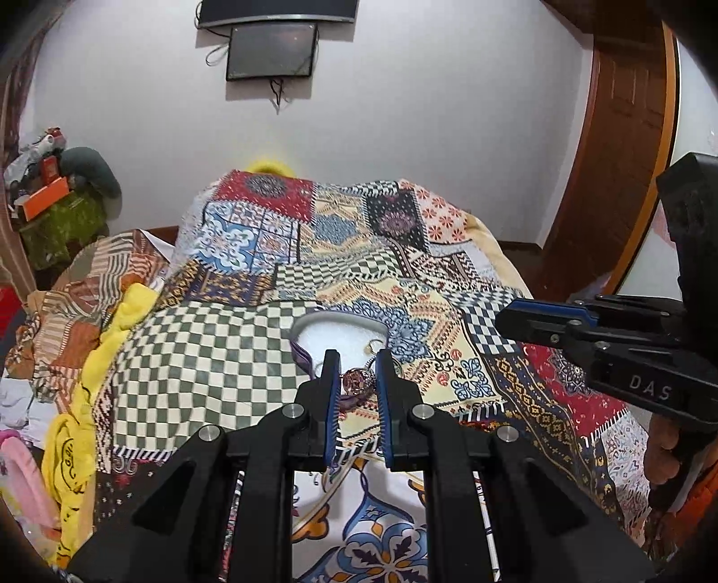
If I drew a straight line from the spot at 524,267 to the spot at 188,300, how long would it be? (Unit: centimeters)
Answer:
209.6 cm
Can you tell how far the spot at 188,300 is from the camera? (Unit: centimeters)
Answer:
30.3 cm
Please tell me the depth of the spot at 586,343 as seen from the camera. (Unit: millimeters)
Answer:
85 mm
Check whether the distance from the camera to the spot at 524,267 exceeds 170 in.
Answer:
No
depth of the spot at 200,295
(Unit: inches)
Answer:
12.5 in
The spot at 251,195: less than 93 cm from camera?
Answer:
Yes
